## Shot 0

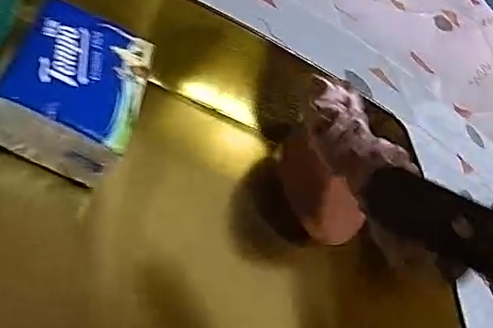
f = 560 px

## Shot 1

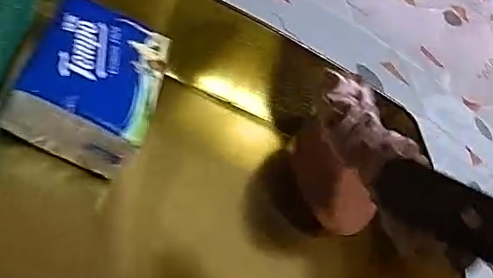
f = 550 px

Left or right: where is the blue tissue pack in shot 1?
left

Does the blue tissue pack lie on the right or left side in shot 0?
left

